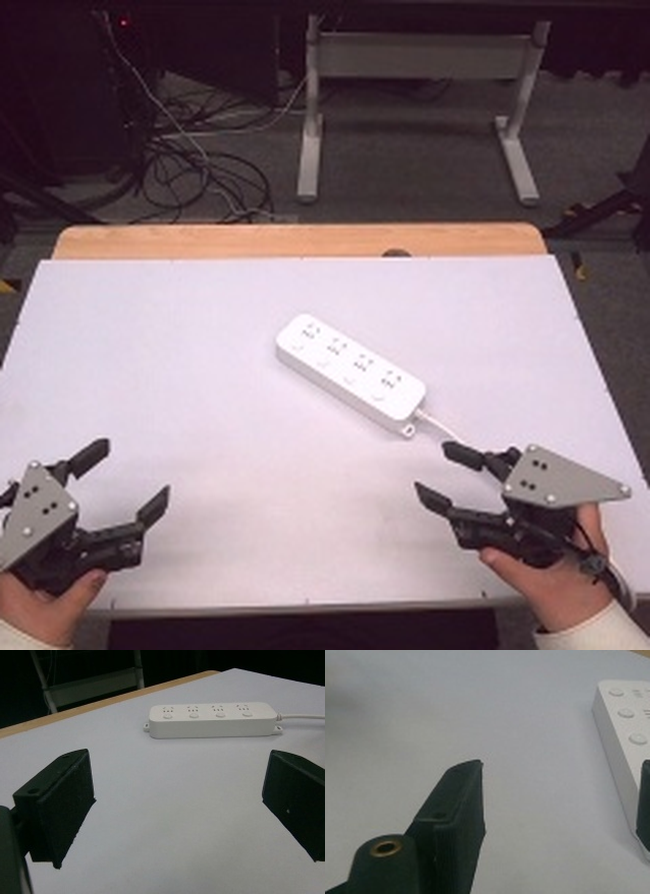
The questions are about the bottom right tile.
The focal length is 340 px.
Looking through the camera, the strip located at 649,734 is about 26.5 centimetres away.
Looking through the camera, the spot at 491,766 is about 28.6 centimetres away.
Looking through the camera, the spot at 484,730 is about 32.8 centimetres away.
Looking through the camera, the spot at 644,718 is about 28.4 centimetres away.
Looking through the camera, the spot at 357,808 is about 25.2 centimetres away.
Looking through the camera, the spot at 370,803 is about 25.6 centimetres away.
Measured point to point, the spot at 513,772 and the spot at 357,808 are 12.0 centimetres apart.
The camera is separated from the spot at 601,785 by 26.5 centimetres.
